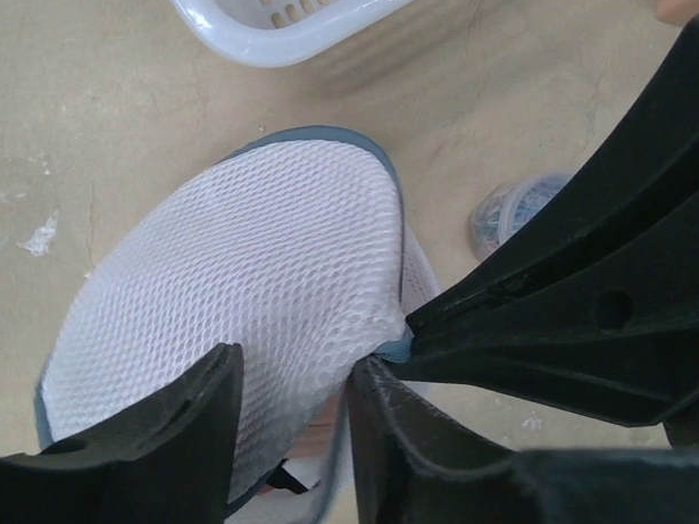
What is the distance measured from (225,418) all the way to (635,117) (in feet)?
0.36

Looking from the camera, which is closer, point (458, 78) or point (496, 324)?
point (496, 324)

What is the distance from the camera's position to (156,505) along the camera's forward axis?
2.55 inches

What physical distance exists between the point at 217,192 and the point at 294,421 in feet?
0.31

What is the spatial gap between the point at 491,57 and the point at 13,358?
1.124 feet

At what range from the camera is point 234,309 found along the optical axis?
0.15 metres

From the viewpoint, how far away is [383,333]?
0.14m

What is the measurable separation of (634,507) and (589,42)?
34.2cm

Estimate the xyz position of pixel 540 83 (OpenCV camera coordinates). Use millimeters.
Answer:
(116, -109, 309)

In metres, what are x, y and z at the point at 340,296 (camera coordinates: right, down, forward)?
(-0.003, 0.010, 0.143)

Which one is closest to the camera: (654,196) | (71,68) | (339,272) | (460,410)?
(654,196)

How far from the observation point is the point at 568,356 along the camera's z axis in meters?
0.13

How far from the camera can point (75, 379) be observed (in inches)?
6.38

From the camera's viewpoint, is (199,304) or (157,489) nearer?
(157,489)

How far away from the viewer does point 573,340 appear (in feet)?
0.36

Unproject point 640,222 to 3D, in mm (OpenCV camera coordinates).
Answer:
(60, -8, 105)

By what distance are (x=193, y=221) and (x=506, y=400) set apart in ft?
0.77

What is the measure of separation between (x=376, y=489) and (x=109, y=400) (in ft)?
0.37

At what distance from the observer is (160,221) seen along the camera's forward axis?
190 mm

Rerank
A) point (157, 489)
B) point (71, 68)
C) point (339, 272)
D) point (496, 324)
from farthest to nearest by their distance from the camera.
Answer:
point (71, 68)
point (339, 272)
point (496, 324)
point (157, 489)

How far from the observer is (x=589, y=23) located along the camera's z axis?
12.21 inches

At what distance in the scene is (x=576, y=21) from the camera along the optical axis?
12.17 inches
